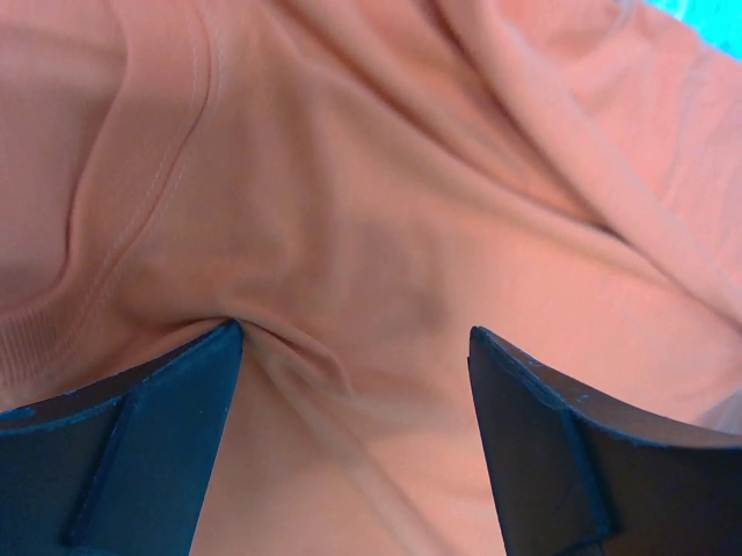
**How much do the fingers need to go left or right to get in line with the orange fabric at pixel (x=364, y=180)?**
Right 0.004 metres.

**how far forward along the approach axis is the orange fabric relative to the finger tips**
About 0.048 metres.

